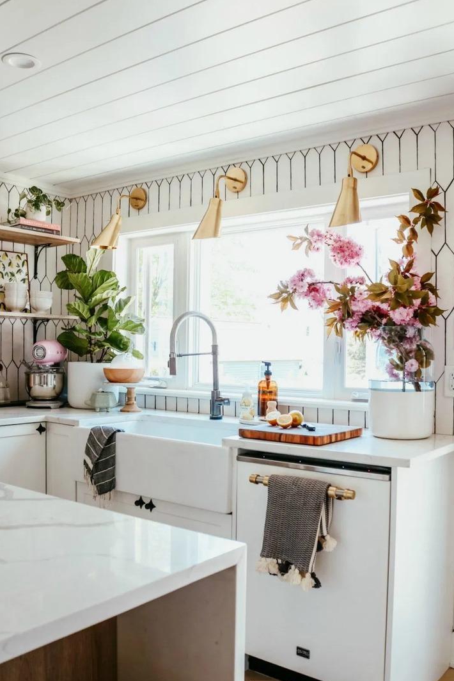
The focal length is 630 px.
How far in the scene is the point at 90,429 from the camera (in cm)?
292

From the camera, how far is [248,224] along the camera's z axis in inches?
130

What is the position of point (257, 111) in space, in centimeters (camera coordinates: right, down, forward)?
(13, -95, 264)

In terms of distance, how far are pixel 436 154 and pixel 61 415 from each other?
2.12m

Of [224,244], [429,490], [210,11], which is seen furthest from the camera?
[224,244]

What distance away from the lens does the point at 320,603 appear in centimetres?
212

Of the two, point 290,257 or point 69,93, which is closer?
point 69,93

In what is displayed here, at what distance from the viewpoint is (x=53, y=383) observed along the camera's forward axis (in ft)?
11.7

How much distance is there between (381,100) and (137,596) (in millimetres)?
2233

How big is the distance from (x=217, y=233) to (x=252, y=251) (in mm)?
711

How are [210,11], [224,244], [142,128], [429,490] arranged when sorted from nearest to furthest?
1. [210,11]
2. [429,490]
3. [142,128]
4. [224,244]

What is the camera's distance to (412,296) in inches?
93.8

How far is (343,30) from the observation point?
1965 millimetres

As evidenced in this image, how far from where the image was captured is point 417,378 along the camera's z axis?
7.94 ft

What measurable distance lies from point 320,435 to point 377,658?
28.7 inches

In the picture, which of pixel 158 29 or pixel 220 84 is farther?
pixel 220 84

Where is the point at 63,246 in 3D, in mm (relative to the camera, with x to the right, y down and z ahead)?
(-1048, -605, 4048)

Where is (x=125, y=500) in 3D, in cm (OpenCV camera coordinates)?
(-45, 70, 276)

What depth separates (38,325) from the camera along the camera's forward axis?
394cm

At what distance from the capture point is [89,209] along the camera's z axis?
396cm

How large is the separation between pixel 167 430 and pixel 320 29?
2009 millimetres

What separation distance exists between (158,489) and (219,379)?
0.97 metres

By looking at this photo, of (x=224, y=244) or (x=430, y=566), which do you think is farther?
(x=224, y=244)
